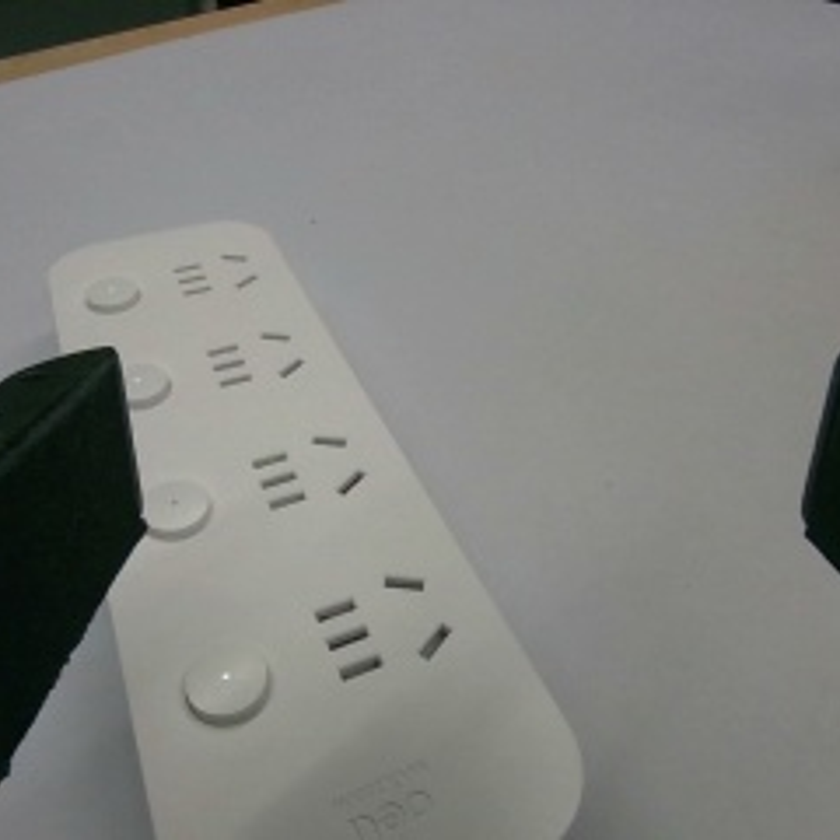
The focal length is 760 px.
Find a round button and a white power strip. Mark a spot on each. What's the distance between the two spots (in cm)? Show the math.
Round button: at (229, 680), depth ~ 13.2 cm
White power strip: at (348, 715), depth ~ 13.0 cm
Offset in the image plane ~ 2.1 cm
Depth offset = 13.2 - 13.0 = 0.2 cm
Straight-line distance = sqrt(offset in the image plane**2 + depth offset**2) = sqrt(2.1**2 + 0.2**2) = 2.1 cm
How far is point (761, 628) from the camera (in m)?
0.18
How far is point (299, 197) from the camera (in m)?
0.33
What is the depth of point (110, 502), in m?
0.09
